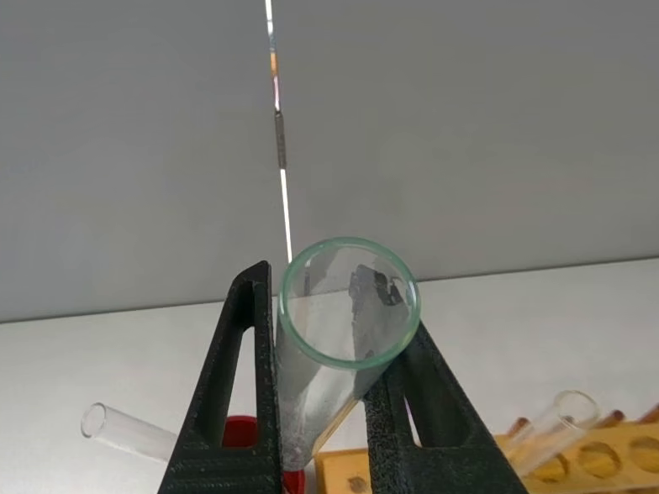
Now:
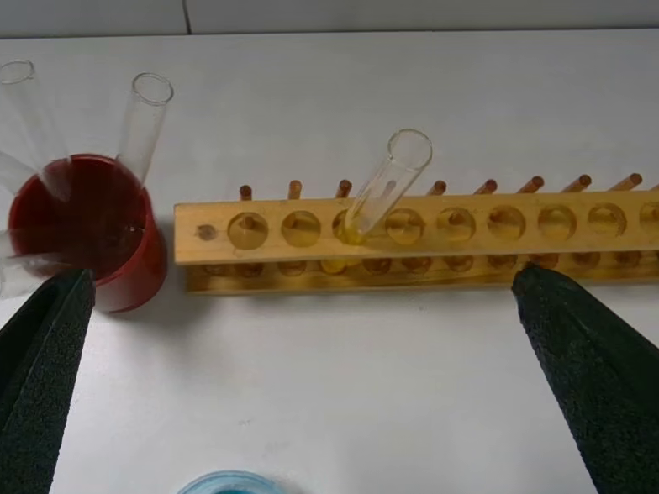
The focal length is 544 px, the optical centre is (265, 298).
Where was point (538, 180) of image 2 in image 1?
out of view
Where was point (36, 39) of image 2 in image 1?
[163, 307]
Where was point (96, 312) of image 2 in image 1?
out of view
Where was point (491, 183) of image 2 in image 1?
[618, 414]
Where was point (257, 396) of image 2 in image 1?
out of view
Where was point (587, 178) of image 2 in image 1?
out of view
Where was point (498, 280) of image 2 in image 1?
out of view
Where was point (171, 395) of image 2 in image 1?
out of view
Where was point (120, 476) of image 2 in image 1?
out of view
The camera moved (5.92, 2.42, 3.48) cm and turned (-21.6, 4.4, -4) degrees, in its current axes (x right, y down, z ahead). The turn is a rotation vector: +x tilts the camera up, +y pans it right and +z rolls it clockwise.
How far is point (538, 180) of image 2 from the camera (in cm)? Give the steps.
Same point in image 1: out of view, so can't triangulate
Depth ≈ 33.2 cm
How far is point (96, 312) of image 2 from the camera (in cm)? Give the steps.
Same point in image 1: out of view, so can't triangulate
Depth ≈ 39.0 cm
